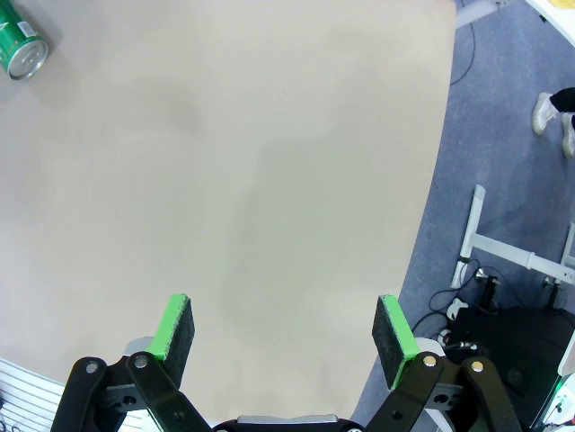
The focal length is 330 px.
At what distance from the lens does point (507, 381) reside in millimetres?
998

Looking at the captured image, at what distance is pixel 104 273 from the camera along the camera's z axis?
30.7cm

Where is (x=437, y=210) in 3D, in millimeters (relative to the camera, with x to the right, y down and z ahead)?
(694, -62, 1398)

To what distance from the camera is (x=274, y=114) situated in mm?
316

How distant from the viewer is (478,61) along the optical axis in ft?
4.291

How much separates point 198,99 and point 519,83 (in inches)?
74.31

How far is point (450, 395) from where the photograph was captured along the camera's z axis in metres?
0.081

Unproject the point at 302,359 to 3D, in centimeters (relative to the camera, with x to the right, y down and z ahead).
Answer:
(1.6, 16.5, 36.8)

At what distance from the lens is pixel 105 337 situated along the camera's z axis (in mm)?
317

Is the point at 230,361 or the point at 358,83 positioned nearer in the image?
the point at 358,83

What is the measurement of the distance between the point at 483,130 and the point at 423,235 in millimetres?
633

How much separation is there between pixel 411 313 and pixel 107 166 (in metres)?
1.510

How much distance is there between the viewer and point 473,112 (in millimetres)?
1346

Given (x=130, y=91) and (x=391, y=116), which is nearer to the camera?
(x=130, y=91)

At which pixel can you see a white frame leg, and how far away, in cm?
(502, 247), 119.4 cm

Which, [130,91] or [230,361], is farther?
[230,361]

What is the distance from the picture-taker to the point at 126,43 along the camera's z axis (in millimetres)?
274

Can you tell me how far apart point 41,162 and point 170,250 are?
181 millimetres
